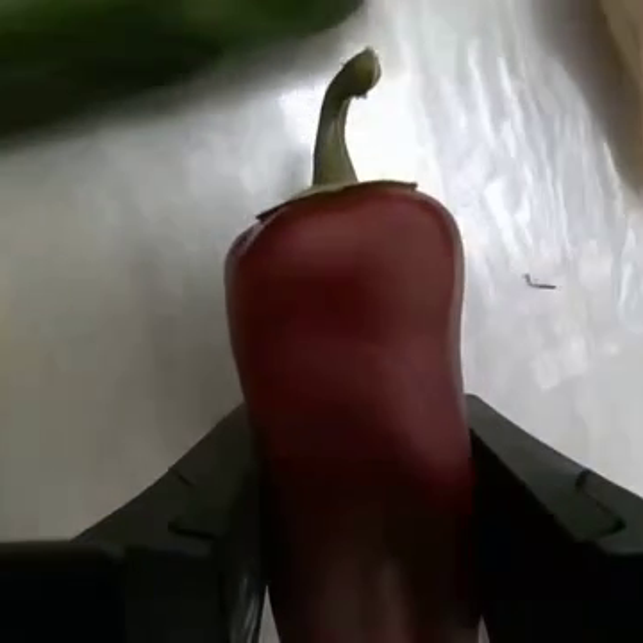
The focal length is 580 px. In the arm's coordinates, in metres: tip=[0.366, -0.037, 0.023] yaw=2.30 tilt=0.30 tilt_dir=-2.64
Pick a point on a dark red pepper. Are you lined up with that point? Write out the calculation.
Dark red pepper: at (349, 383)
Spot straight below the gripper: (355, 422)
Gap right in the image ≈ -0.007 m
Gap up in the image ≈ 0.013 m
Image right, in the arm's axes = (cos(yaw), sin(yaw)) = (cos(2.30), sin(2.30)) = (-0.666, 0.746)
Image up, in the arm's axes = (-sin(yaw), cos(yaw)) = (-0.746, -0.666)
Move = gap right * image right + gap up * image up = -0.007 * (-0.666, 0.746) + 0.013 * (-0.746, -0.666) = (-0.005, -0.014) m
New position = tip + move = (0.366, -0.037) + (-0.005, -0.014) = (0.361, -0.051) m
Distance to move = sqrt((-0.005)^2 + (-0.014)^2) = 0.015 m
Lined up (within 0.02 m)? 0.015 < 0.02, so yes
